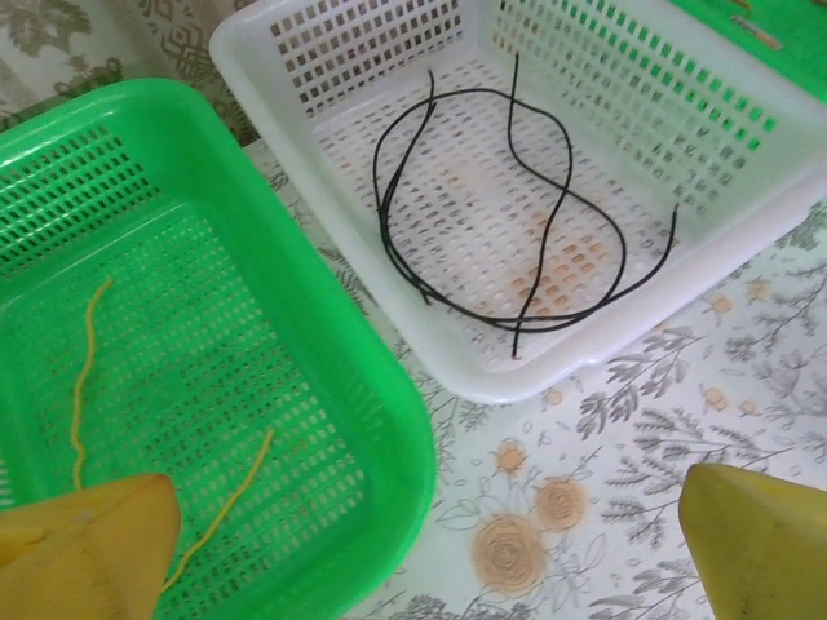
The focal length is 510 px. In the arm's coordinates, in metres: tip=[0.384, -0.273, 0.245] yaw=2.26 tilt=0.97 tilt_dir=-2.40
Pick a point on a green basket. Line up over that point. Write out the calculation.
Green basket: pixel (230, 336)
Going straight down, the gripper lands at: (460, 560)
Offset right in the image ≈ -0.157 m
Offset up in the image ≈ 0.148 m
Image right, in the arm's axes = (cos(yaw), sin(yaw)) = (cos(2.26), sin(2.26)) = (-0.636, 0.772)
Image up, in the arm's axes = (-sin(yaw), cos(yaw)) = (-0.772, -0.636)
Move = offset right × image right + offset up × image up = -0.157 × (-0.636, 0.772) + 0.148 × (-0.772, -0.636) = (-0.014, -0.215) m
New position = tip + move = (0.384, -0.273) + (-0.014, -0.215) = (0.370, -0.488) m
Distance to move = √((-0.014)² + (-0.215)²) = 0.215 m
Lined up to begin with (within 0.02 m)? 0.215 ≥ 0.02, so no
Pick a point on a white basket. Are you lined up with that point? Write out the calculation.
White basket: pixel (673, 116)
Going straight down, the gripper lands at: (460, 560)
Offset right in the image ≈ 0.163 m
Offset up in the image ≈ 0.265 m
Image right, in the arm's axes = (cos(yaw), sin(yaw)) = (cos(2.26), sin(2.26)) = (-0.636, 0.772)
Image up, in the arm's axes = (-sin(yaw), cos(yaw)) = (-0.772, -0.636)
Move = offset right × image right + offset up × image up = 0.163 × (-0.636, 0.772) + 0.265 × (-0.772, -0.636) = (-0.308, -0.043) m
New position = tip + move = (0.384, -0.273) + (-0.308, -0.043) = (0.076, -0.316) m
Distance to move = √((-0.308)² + (-0.043)²) = 0.311 m
Lined up (within 0.02 m)? 0.311 ≥ 0.02, so no
